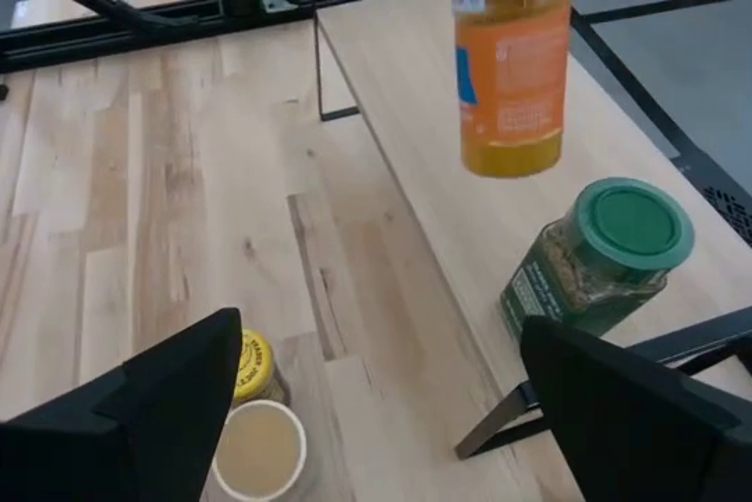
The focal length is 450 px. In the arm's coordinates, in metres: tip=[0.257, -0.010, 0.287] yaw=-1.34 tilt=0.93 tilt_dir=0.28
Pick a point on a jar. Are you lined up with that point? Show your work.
Jar: pixel (605, 255)
Going straight down, the gripper lands at: (379, 479)
Error right in the picture ≈ 0.087 m
Error up in the picture ≈ 0.049 m
Picture right, in the arm's axes = (cos(yaw), sin(yaw)) = (cos(-1.34), sin(-1.34)) = (0.229, -0.973)
Picture up, in the arm's axes = (-sin(yaw), cos(yaw)) = (0.973, 0.229)
Move = error right × picture right + error up × picture up = 0.087 × (0.229, -0.973) + 0.049 × (0.973, 0.229) = (0.068, -0.073) m
Target = tip + move = (0.257, -0.010) + (0.068, -0.073) = (0.325, -0.083) m
Length of the move = √(0.068² + (-0.073)²) = 0.100 m
Lined up (within 0.02 m)? 0.100 ≥ 0.02, so no
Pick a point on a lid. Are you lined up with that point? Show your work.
Lid: pixel (258, 361)
Going straight down, the gripper lands at: (379, 479)
Error right in the picture ≈ -0.079 m
Error up in the picture ≈ 0.059 m
Picture right, in the arm's axes = (cos(yaw), sin(yaw)) = (cos(-1.34), sin(-1.34)) = (0.229, -0.973)
Picture up, in the arm's axes = (-sin(yaw), cos(yaw)) = (0.973, 0.229)
Move = error right × picture right + error up × picture up = -0.079 × (0.229, -0.973) + 0.059 × (0.973, 0.229) = (0.039, 0.090) m
Target = tip + move = (0.257, -0.010) + (0.039, 0.090) = (0.296, 0.080) m
Length of the move = √(0.039² + 0.090²) = 0.098 m
Lined up (within 0.02 m)? 0.098 ≥ 0.02, so no
